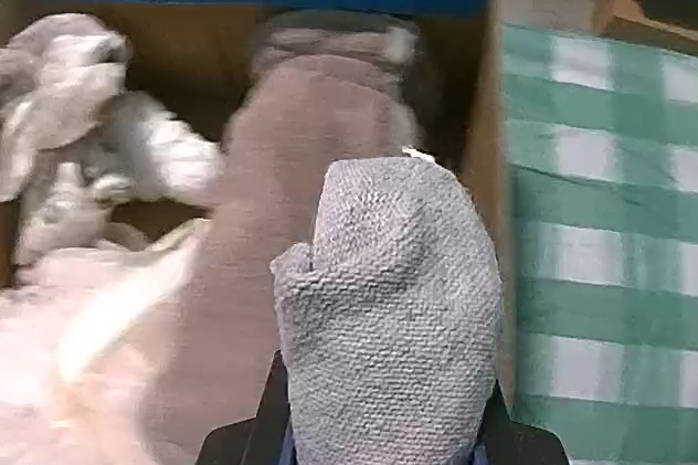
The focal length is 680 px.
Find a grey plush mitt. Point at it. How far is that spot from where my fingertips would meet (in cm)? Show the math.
Where the fingertips would meet: pixel (374, 373), depth: about 13.1 cm
Grey plush mitt: pixel (389, 310), depth: about 9.0 cm
Ahead = object depth - fingertip depth = 9.0 - 13.1 = -4.1 cm
Right of the fingertips: about 0.2 cm
Down from the fingertips: about -1.9 cm
Total distance = sqrt(ahead^2 + right^2 + down^2) = sqrt((-4.1)^2 + 0.2^2 + (-1.9)^2) = 4.5 cm
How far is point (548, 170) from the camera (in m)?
0.359
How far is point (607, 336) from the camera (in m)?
0.324
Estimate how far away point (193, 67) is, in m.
0.338
